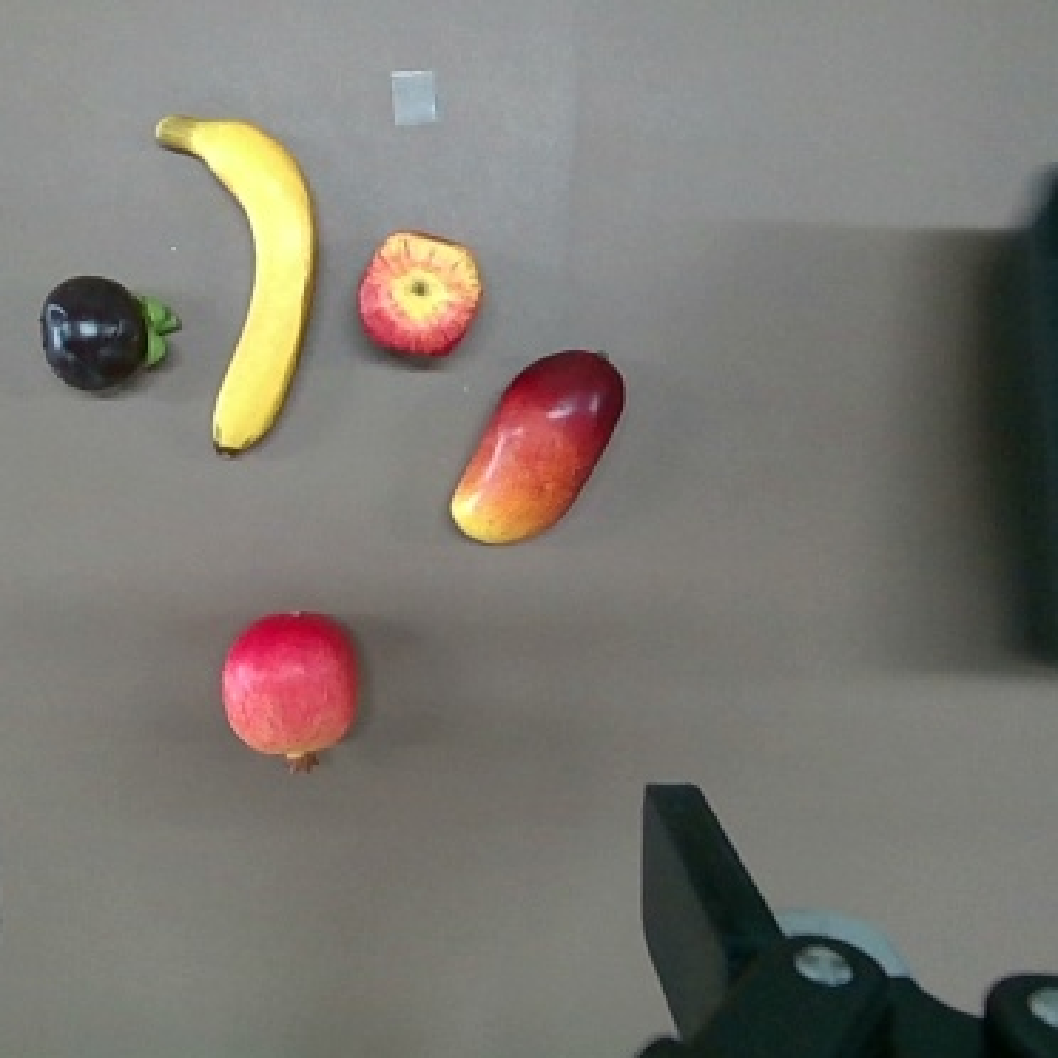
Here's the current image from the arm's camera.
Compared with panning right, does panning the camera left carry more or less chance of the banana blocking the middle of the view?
more
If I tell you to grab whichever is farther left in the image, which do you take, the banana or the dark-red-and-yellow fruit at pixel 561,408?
the banana
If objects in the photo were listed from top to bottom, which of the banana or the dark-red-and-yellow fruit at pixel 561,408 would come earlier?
the banana
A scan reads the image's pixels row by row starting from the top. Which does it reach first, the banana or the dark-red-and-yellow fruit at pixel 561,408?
the banana
